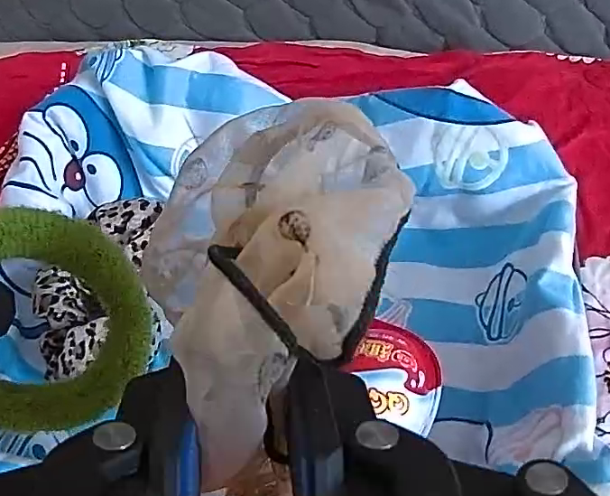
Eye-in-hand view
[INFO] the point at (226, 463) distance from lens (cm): 8.9
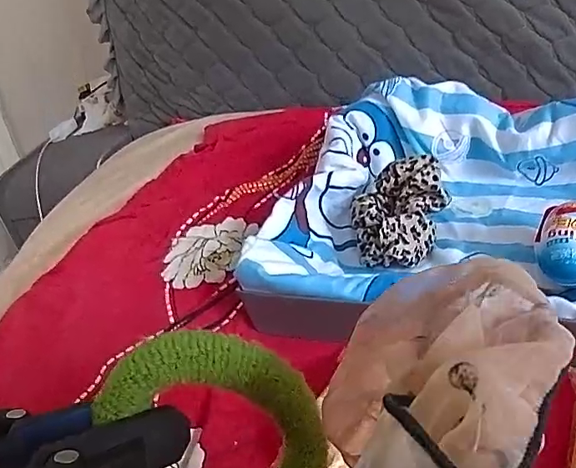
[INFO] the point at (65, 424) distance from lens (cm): 13.8
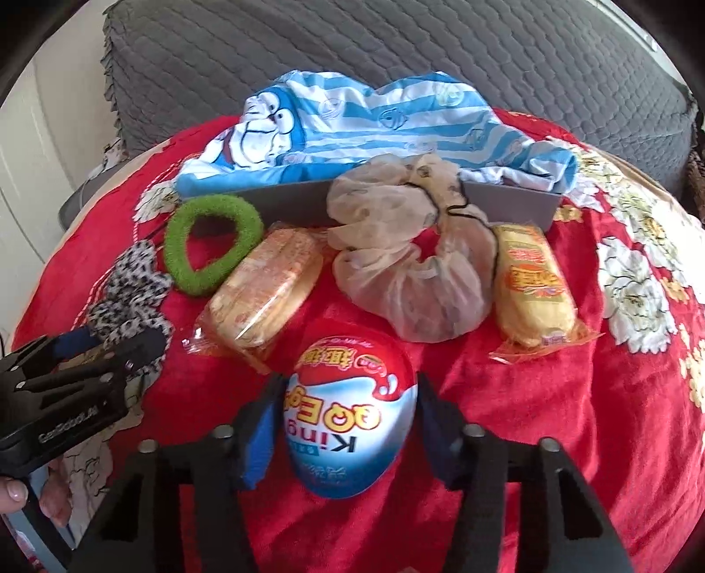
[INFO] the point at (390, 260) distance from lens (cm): 12.2
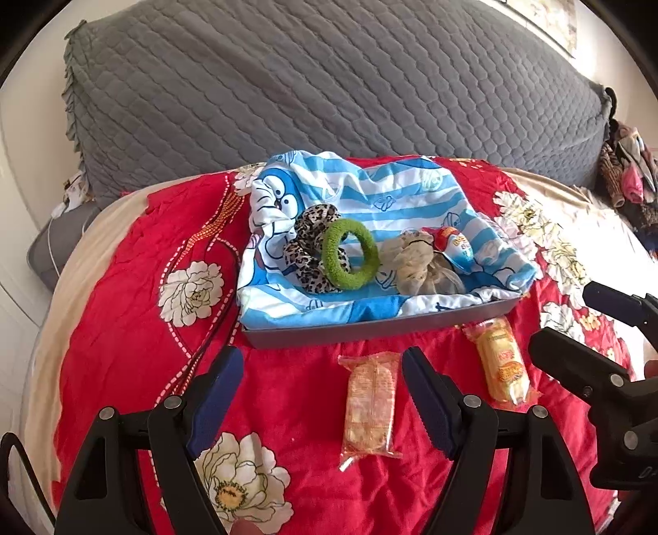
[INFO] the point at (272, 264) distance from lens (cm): 29.0
